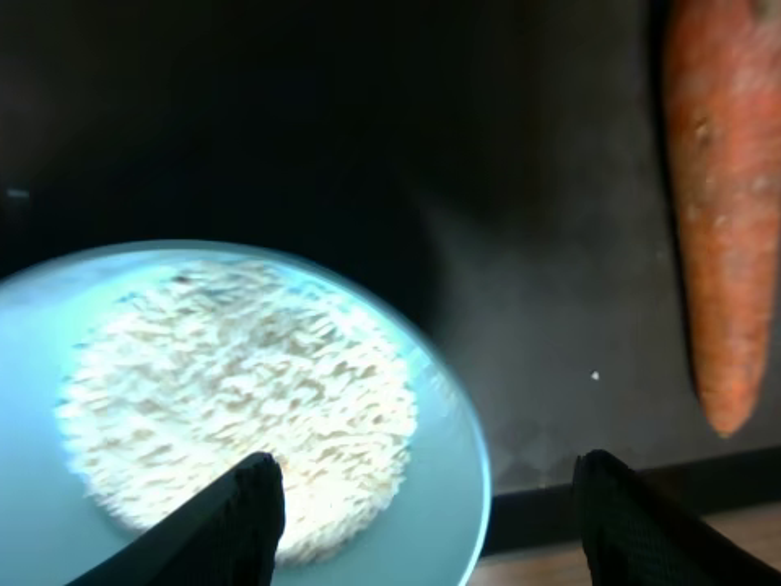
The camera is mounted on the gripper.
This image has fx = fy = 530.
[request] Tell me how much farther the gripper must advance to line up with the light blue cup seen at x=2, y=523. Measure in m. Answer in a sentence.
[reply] Along the tool axis, the light blue cup seen at x=2, y=523 sits beyond the tool tip by 0.015 meters.
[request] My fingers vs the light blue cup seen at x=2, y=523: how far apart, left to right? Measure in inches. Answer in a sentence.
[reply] In the left-right direction, the light blue cup seen at x=2, y=523 is displaced from the claw by 3.8 inches to the left.
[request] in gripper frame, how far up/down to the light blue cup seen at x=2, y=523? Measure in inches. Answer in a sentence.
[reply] The up/down move of the end effector in its own frame that lines it up with the light blue cup seen at x=2, y=523 is 1.1 inches down.
